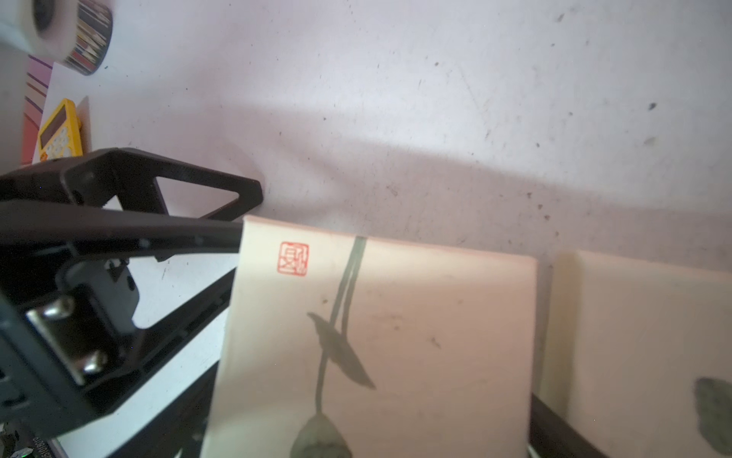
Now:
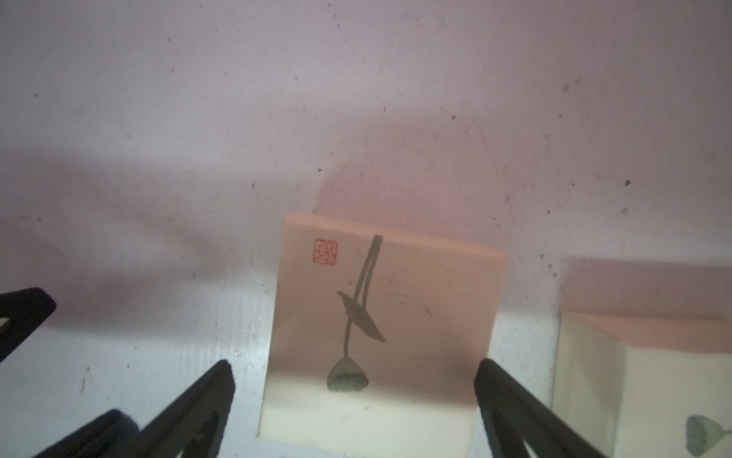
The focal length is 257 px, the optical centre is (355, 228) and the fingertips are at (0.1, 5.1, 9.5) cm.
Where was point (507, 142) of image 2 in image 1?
[489, 79]
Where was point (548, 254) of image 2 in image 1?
[537, 193]
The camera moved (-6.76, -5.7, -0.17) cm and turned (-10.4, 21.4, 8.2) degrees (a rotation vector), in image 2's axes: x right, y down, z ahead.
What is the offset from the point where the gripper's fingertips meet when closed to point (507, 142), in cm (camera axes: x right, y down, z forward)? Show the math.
Same point in image 1: (489, 79)
Lens distortion: small
Corrected for the turn = (489, 79) rotated by (10.4, -21.4, -8.2) degrees = (367, 17)
Parallax in x = 367 − 507 = -140 px
Pixels from centre = 367 − 355 = 12 px
Depth = (focal length × move right − pixels from centre × move ahead) ÷ parallax = (257 × (-6.76) − 12 × (-0.17)) ÷ (-140) = (-1737.32 − (-2.04)) ÷ (-140) = -1735.28 ÷ (-140) = 12.4 cm
Right of the camera ≈ 7.4 cm
Down from the camera ≈ -3.9 cm
Offset = (right, down, depth) − fingertips = (7.4, -3.9, 12.4) − (0.1, 5.1, 9.5) = (7.3, -9.0, 2.9) cm
If I closed now, would that point be between the fingertips? no
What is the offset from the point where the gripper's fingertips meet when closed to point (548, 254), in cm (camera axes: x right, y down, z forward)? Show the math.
Same point in image 1: (537, 193)
Lens distortion: small
Corrected for the turn = (537, 193) rotated by (10.4, -21.4, -8.2) degrees = (415, 137)
Parallax in x = 415 − 548 = -133 px
Pixels from centre = 415 − 355 = 60 px
Depth = (focal length × move right − pixels from centre × move ahead) ÷ parallax = (257 × (-6.76) − 60 × (-0.17)) ÷ (-133) = (-1737.32 − (-10.2)) ÷ (-133) = -1727.12 ÷ (-133) = 13.0 cm
Right of the camera = (x − centre x) × depth ÷ focal length = (548 − 355) × 13.0 ÷ 257 = 9.8 cm
Down from the camera = (y − centre y) × depth ÷ focal length = (254 − 228) × 13.0 ÷ 257 = 1.3 cm
Offset = (right, down, depth) − fingertips = (9.8, 1.3, 13.0) − (0.1, 5.1, 9.5) = (9.7, -3.8, 3.5) cm
If I closed now, would that point be between the fingertips? no
